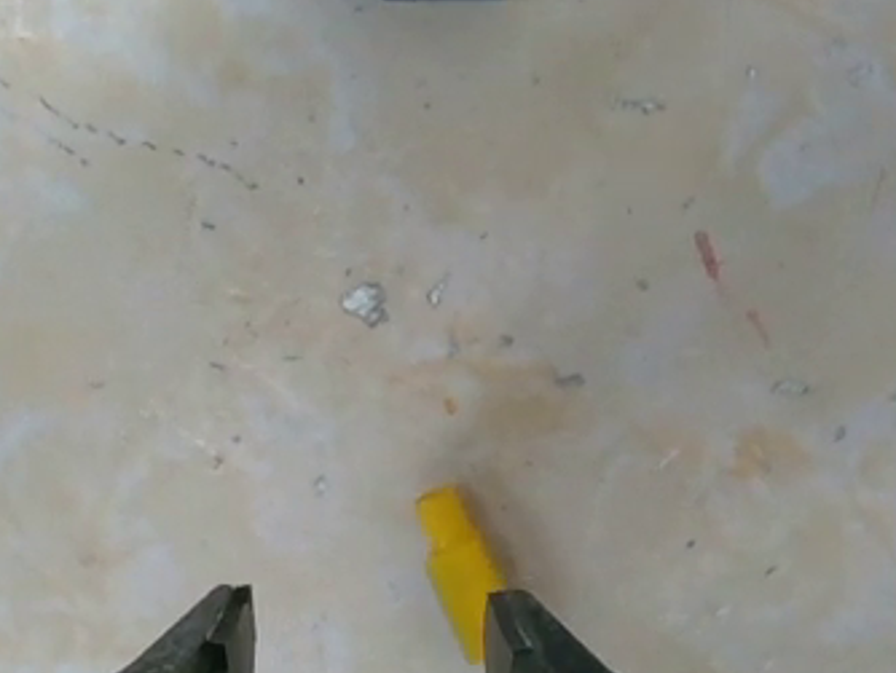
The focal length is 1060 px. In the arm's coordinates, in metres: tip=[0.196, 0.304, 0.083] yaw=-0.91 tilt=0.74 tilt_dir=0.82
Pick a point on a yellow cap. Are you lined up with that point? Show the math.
Yellow cap: pixel (462, 559)
Going straight down, the gripper lands at: (425, 509)
Error right in the picture ≈ 0.008 m
Error up in the picture ≈ -0.009 m
Picture right, in the arm's axes = (cos(yaw), sin(yaw)) = (cos(-0.91), sin(-0.91)) = (0.614, -0.790)
Picture up, in the arm's axes = (-sin(yaw), cos(yaw)) = (0.790, 0.614)
Move = error right × picture right + error up × picture up = 0.008 × (0.614, -0.790) + (-0.009) × (0.790, 0.614) = (-0.002, -0.012) m
Goal = tip + move = (0.196, 0.304) + (-0.002, -0.012) = (0.194, 0.292) m
Distance to move = √((-0.002)² + (-0.012)²) = 0.012 m
Lined up (within 0.02 m)? 0.012 < 0.02, so yes
